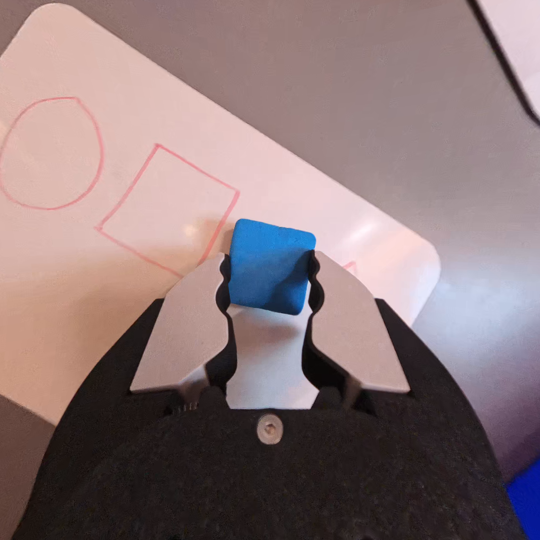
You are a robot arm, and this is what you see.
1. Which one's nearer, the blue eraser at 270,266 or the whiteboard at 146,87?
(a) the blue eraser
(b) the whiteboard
(a) the blue eraser
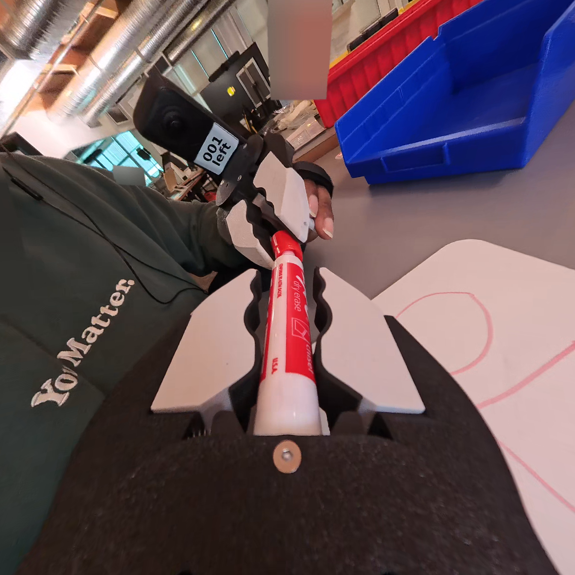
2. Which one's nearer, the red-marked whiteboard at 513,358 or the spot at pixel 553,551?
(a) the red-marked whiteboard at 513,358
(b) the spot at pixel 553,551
(b) the spot at pixel 553,551
